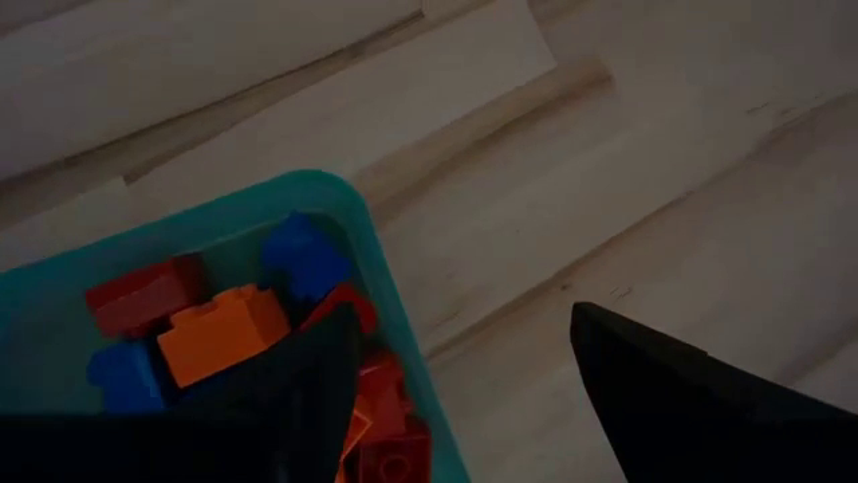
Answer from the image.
Is the red block located at (141, 297) too wide for fingers limited to a 0.33 inches opening? Return JSON.
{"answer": true}
Compared to the teal bin located at (51, 340), does the small orange block located at (231, 328) lie to the left or the right in this wrist-camera image? Return JSON.
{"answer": "right"}
Picture the camera frozen in place: which way must the red block located at (141, 297) move to reach the horizontal centre of the image? Return JSON.
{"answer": "right"}
